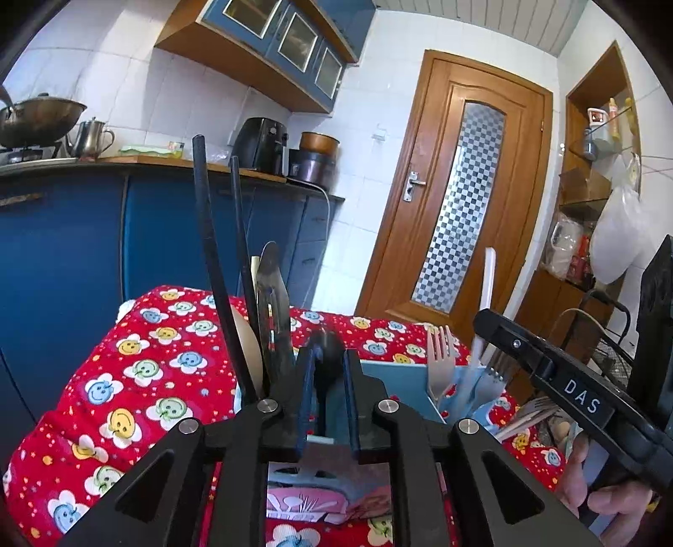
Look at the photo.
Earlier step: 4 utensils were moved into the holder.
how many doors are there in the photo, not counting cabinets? one
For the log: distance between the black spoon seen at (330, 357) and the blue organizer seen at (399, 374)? 76 millimeters
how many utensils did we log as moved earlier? 4 utensils
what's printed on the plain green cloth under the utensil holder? cloth is red, with smiley flowers
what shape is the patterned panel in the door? tall with a curved top
